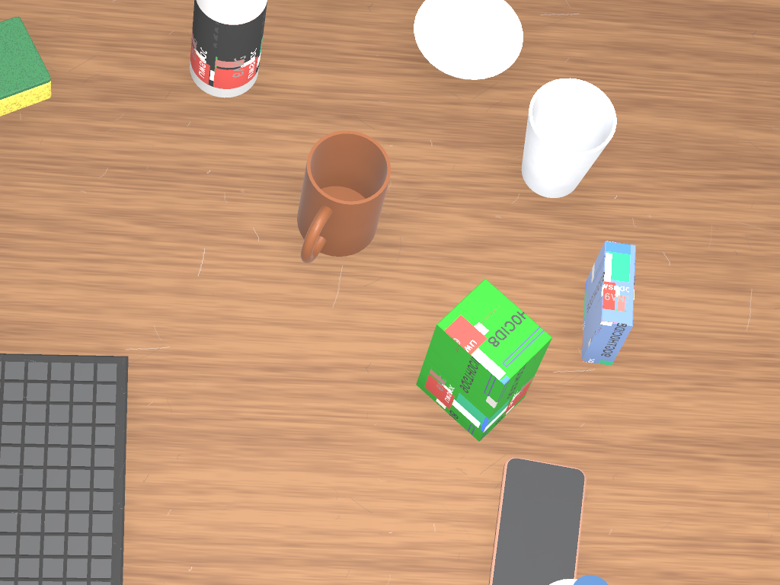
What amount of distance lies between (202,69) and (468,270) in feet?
0.98

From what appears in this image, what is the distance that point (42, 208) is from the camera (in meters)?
1.81

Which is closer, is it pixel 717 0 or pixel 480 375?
pixel 480 375

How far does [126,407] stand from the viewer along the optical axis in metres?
1.73

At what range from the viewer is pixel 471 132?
1.90m

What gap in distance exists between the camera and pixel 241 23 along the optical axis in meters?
1.78

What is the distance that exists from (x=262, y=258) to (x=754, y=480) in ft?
1.53

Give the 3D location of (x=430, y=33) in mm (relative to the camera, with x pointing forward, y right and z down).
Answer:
(1935, 38, -242)

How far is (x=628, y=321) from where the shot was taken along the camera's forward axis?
1.74 meters

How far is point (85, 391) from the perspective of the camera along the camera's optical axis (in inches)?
67.88

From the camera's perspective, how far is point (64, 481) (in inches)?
66.45

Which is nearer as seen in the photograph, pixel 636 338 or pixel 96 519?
pixel 96 519

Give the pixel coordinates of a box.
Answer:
(482,359)

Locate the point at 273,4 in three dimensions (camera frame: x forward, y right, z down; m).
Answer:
(1.934, -0.109, -0.268)

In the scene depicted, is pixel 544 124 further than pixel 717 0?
No

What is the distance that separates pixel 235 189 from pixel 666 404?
1.389 ft

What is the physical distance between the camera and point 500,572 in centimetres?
171.0

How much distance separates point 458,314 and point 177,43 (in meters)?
0.42
